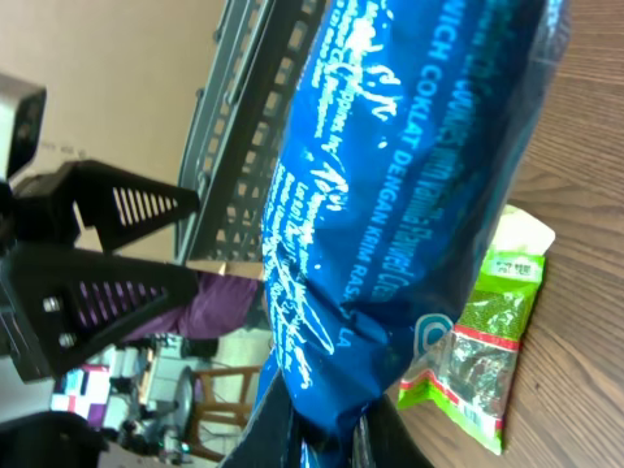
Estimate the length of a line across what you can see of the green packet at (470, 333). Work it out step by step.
Actual size ≈ 18.0 cm
Edges: (451, 418), (490, 252)
Apparent size = √((490 − 451)² + (418 − 252)²) = 171 px
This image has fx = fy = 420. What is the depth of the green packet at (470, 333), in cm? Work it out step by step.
Distance from the camera = focal length × actual size / apparent size = 420 × 18.0 / 171 = 44.2 cm
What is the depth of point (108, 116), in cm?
86.5
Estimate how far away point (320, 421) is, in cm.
7.0
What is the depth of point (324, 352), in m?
0.068
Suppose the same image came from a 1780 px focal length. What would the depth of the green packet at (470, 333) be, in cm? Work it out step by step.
Distance from the camera = focal length × actual size / apparent size = 1780 × 18.0 / 171 = 187.4 cm
